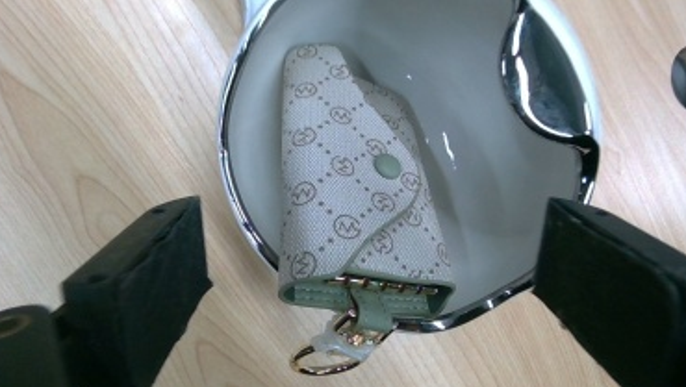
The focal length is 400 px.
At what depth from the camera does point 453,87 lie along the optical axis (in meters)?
0.172

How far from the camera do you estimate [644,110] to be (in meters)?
0.283

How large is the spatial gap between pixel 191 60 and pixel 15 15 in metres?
0.077

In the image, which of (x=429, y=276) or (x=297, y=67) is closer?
(x=429, y=276)

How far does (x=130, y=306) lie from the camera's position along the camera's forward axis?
0.064 m

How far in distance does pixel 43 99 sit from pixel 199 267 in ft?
0.491

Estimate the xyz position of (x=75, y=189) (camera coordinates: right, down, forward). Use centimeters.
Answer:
(-12.5, -0.2, 18.4)

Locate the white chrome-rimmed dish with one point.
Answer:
(499,115)

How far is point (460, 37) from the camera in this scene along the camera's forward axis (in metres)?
0.154

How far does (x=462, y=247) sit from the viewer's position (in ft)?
0.559

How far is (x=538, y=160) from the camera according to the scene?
148 mm

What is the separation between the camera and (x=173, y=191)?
0.645 ft

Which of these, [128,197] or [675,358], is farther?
[128,197]

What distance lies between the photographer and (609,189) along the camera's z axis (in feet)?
0.900

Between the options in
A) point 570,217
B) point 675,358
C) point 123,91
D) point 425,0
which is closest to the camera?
point 675,358

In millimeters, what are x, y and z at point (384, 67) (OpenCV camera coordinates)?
(19, -57, 181)

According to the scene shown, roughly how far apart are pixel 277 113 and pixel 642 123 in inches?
10.45

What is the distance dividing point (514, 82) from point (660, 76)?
253mm
